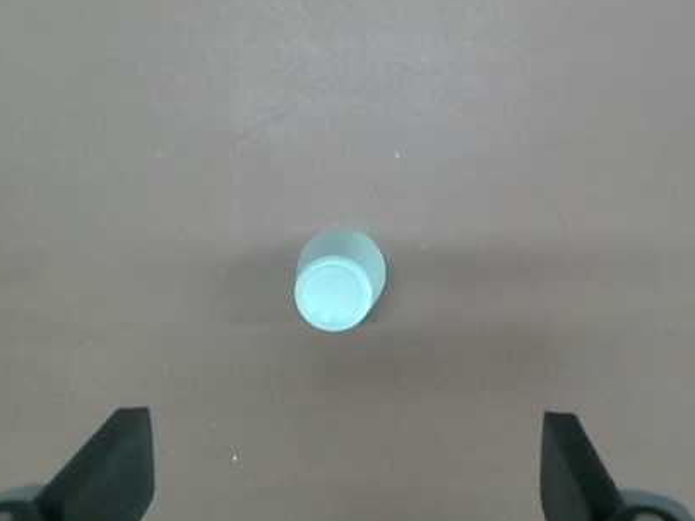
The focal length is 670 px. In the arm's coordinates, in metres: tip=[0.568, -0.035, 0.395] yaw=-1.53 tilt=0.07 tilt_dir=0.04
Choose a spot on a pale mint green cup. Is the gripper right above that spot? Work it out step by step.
Pale mint green cup: at (343, 266)
Going straight down, the gripper lands at: (381, 238)
Offset right in the image ≈ -0.025 m
Offset up in the image ≈ -0.010 m
Image right, in the arm's axes = (cos(yaw), sin(yaw)) = (cos(-1.53), sin(-1.53)) = (0.041, -0.999)
Image up, in the arm's axes = (-sin(yaw), cos(yaw)) = (0.999, 0.041)
Move = offset right × image right + offset up × image up = -0.025 × (0.041, -0.999) + (-0.010) × (0.999, 0.041) = (-0.011, 0.025) m
New position = tip + move = (0.568, -0.035) + (-0.011, 0.025) = (0.557, -0.010) m
Length of the move = √((-0.011)² + 0.025²) = 0.027 m
Lined up (within 0.02 m)? 0.027 ≥ 0.02, so no
